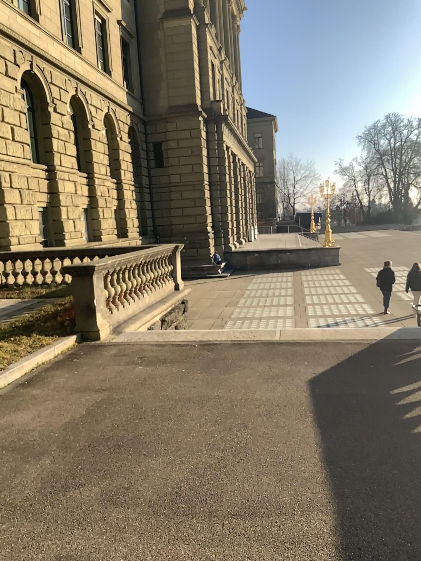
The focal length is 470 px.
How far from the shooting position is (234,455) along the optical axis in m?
3.07

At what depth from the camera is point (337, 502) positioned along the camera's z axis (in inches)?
99.5

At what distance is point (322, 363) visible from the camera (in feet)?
15.9

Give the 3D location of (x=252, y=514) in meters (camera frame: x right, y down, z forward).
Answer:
(0.22, 1.26, 2.45)

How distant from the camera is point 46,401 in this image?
13.6 ft

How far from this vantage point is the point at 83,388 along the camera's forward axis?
444 cm

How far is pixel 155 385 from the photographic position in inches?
175

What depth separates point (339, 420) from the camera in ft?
11.5

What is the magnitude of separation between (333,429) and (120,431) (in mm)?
1566

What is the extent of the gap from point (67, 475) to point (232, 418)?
1297mm

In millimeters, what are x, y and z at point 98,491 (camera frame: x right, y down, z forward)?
(-650, 1270, 2738)

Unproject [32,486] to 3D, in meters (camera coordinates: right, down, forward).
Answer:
(-1.06, 1.28, 2.81)

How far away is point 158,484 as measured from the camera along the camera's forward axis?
9.12ft

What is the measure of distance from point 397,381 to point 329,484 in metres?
1.85

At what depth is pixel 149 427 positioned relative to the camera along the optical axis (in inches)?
140
